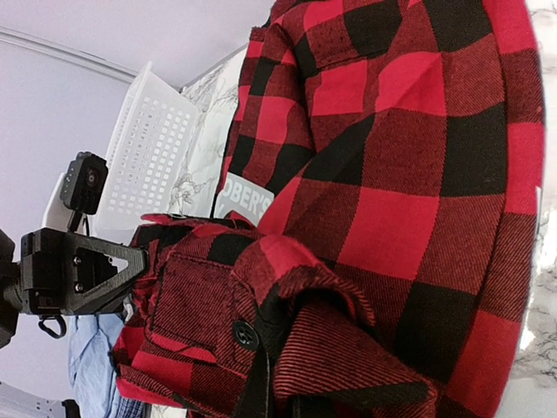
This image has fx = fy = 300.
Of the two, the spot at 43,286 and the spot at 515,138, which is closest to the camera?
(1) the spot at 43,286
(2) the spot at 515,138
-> (2) the spot at 515,138
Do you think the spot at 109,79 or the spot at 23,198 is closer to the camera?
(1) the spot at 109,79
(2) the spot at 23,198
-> (2) the spot at 23,198
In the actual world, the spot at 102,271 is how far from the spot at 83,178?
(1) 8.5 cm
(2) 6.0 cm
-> (1) 8.5 cm
